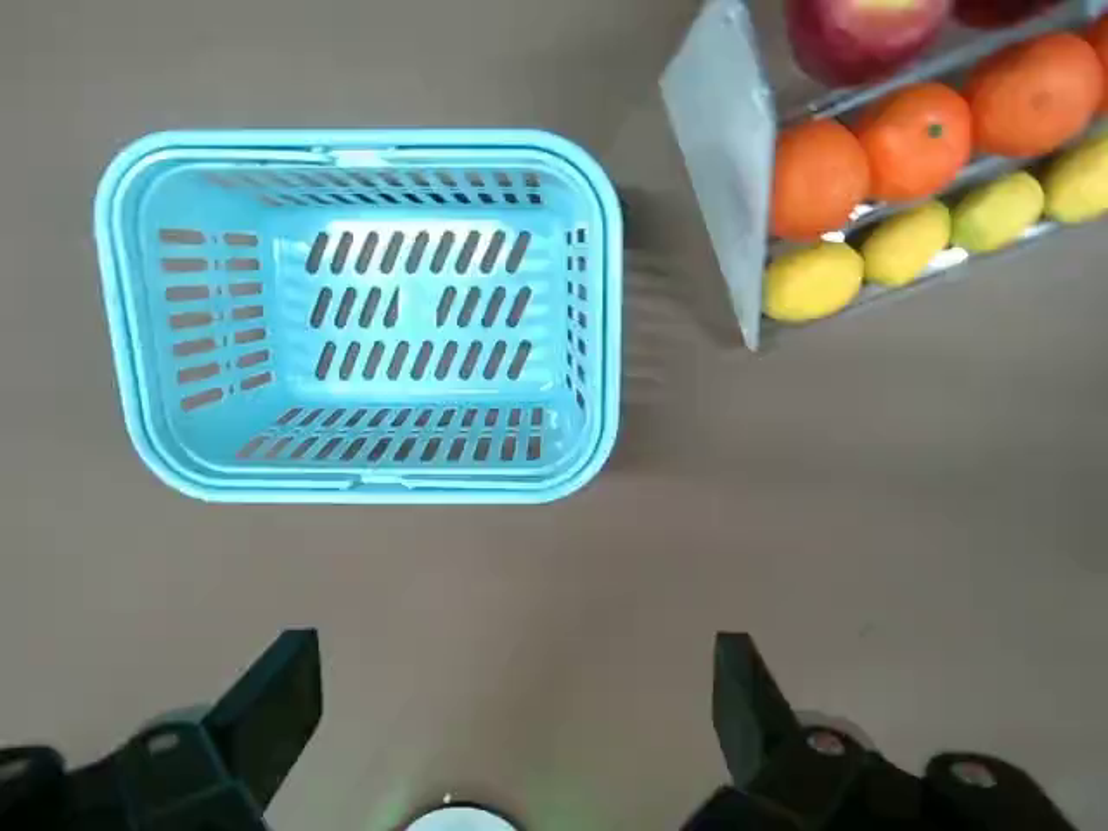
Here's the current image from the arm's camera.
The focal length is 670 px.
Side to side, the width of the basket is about 23.3 cm.
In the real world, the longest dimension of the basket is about 39.7 cm.
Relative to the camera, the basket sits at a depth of 39.9 cm.
